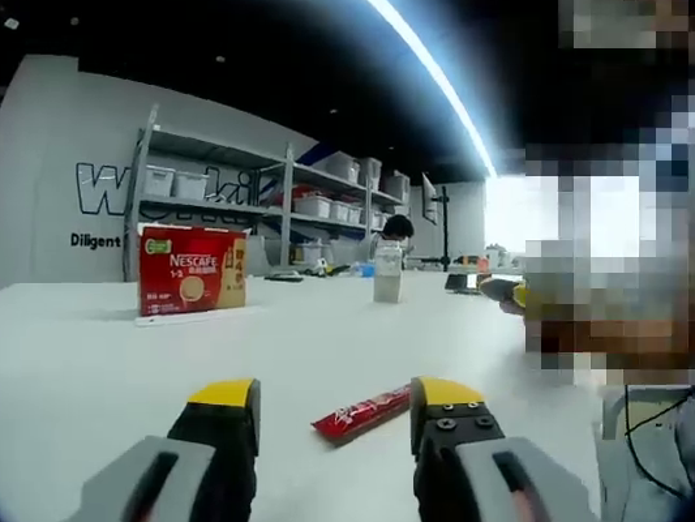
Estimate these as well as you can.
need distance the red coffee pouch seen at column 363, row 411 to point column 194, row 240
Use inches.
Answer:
18.3 in
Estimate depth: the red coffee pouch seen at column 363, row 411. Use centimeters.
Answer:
18.8 cm
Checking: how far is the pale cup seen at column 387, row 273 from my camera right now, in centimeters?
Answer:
74.0 cm
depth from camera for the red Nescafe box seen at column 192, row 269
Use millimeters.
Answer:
489 mm
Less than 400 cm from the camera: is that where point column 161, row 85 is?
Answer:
yep
